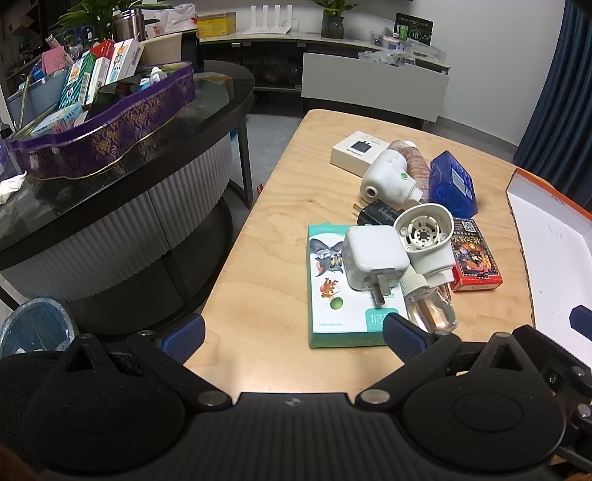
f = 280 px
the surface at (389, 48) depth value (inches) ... 36.0
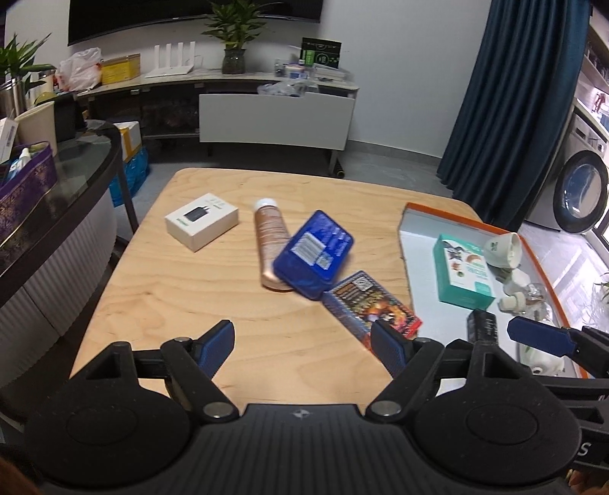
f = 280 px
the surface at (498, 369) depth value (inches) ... 2.9
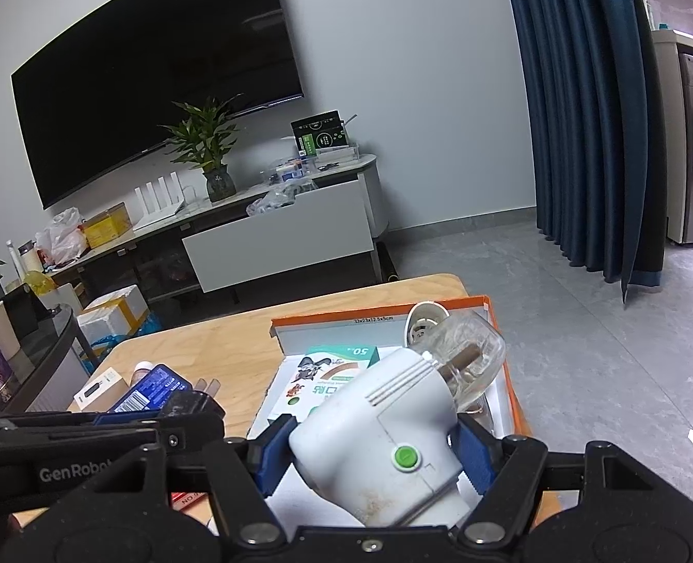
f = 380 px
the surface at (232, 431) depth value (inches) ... 13.3
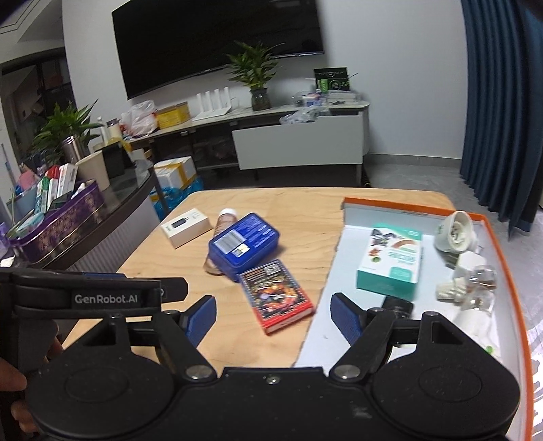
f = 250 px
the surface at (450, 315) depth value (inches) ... 8.8
